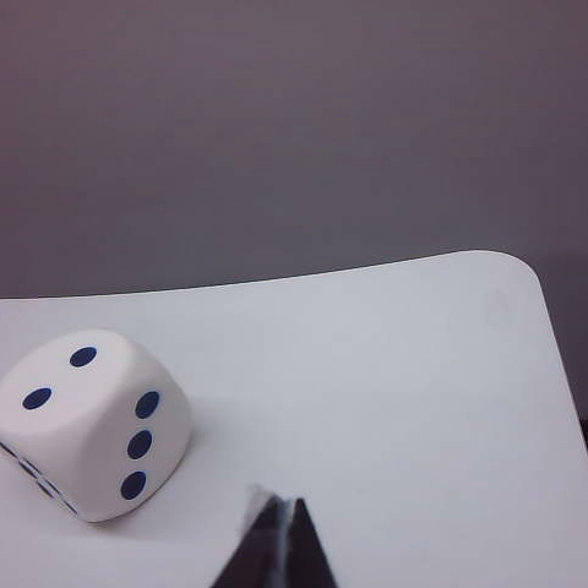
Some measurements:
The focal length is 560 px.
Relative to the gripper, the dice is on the left.
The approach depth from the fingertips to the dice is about 15cm.
